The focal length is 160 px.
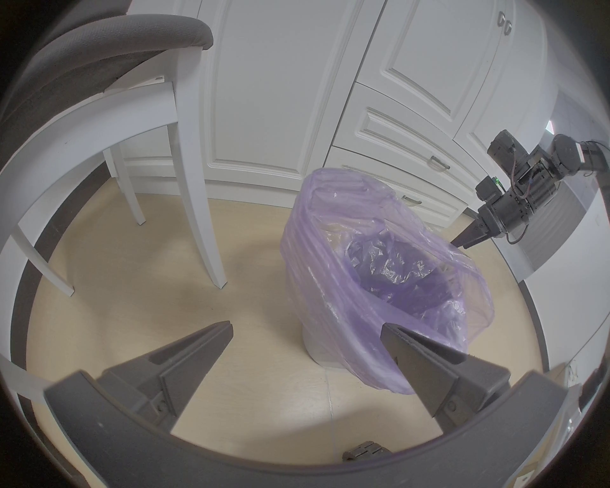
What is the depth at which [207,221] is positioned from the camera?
0.216m

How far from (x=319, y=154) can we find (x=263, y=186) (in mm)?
212

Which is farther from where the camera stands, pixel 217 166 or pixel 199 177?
pixel 217 166

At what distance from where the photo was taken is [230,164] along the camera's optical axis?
1.468ft

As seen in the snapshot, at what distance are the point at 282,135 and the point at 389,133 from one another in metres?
0.307

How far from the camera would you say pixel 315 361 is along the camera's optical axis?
308mm

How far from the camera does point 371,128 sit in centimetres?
37.9

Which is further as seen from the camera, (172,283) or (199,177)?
(172,283)

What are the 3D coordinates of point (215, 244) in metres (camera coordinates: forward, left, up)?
(0.264, 0.155, 0.000)

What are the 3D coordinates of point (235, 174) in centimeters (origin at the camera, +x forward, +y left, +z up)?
(47.3, 21.8, 22.1)

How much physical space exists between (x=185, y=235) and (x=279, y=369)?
43.9 centimetres

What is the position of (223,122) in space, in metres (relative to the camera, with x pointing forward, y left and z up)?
(0.345, 0.216, 0.324)

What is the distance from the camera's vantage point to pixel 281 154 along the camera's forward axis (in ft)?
1.446

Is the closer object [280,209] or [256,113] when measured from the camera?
[256,113]

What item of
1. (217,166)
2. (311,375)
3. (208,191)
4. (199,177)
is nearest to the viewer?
(199,177)

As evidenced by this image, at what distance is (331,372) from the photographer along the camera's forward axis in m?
0.303

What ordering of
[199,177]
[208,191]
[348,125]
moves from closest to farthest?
[199,177], [348,125], [208,191]

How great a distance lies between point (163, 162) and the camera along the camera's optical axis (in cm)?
39.5

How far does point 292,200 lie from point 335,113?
12.66 inches

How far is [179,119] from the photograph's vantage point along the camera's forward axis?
0.342ft

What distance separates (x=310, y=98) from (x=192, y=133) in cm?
34.1

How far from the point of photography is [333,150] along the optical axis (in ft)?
1.432

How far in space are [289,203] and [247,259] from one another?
0.272 meters
